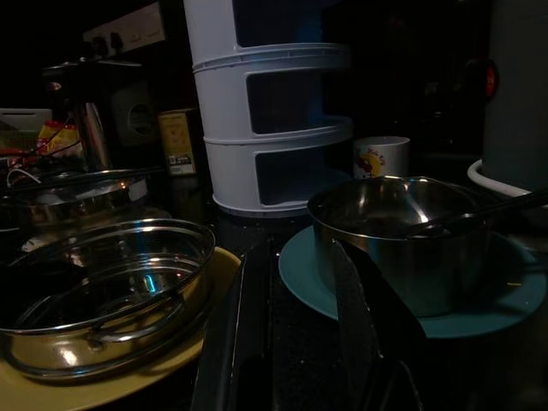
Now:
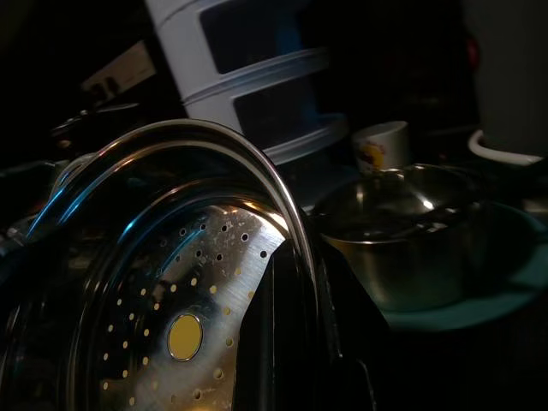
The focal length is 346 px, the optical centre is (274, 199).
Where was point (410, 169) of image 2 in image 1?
[413, 181]
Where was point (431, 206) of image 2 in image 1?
[426, 220]
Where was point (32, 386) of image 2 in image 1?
out of view
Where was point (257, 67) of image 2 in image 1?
[278, 48]
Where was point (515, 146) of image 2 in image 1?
[513, 180]
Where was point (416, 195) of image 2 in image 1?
[413, 207]
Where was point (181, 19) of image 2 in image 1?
out of view
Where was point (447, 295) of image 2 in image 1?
[434, 306]
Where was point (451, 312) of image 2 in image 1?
[437, 323]
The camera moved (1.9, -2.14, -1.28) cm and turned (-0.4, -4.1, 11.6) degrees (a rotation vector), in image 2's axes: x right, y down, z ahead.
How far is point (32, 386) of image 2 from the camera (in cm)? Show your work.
Match in image 1: out of view, so can't triangulate
Estimated depth ≈ 15.7 cm
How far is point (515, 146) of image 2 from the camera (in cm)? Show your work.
Match in image 1: (513, 180)
Lens distortion: small
With the camera's turn undone = (513, 180) rotated by (0.4, 4.1, -11.6) degrees = (542, 124)
Shift in x = 542 - 515 = 27 px
Pixels from centre = 542 - 274 = 268 px
Depth = (focal length · move right - pixels from centre · move ahead) / shift = (346 · 1.9 - 268 · (-1.28)) / 27 = (657.4 - (-343.04)) / 27 = 1000.44 / 27 = 37.1 cm
